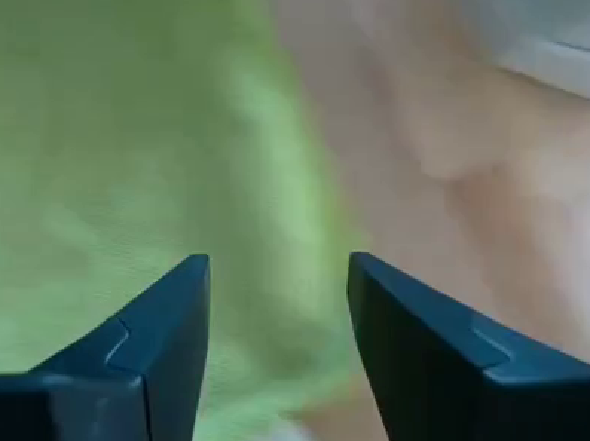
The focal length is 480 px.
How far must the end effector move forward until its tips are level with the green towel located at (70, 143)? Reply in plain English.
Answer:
Depth-wise, along the approach, the green towel located at (70, 143) lies in front of the fingers by 0.062 m.
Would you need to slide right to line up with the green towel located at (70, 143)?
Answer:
no
